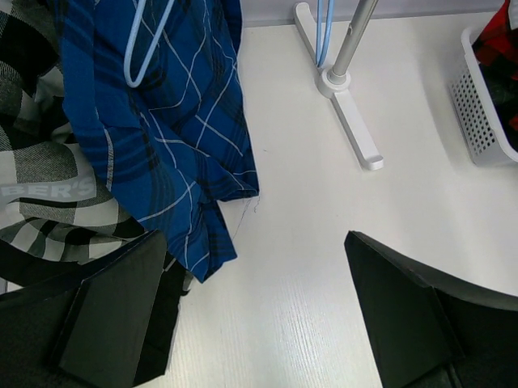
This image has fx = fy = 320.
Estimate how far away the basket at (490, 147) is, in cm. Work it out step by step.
Real size ≈ 20.0 cm
Edge pixels: (463, 52), (496, 165)
Size in the image = sqrt((496 - 463)^2 + (165 - 52)^2) = 118 px
Depth = focal length * real size / size in the image = 320 * 20.0 / 118 = 54.2 cm
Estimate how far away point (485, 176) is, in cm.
56.6
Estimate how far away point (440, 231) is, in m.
0.525
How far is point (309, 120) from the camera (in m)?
0.570
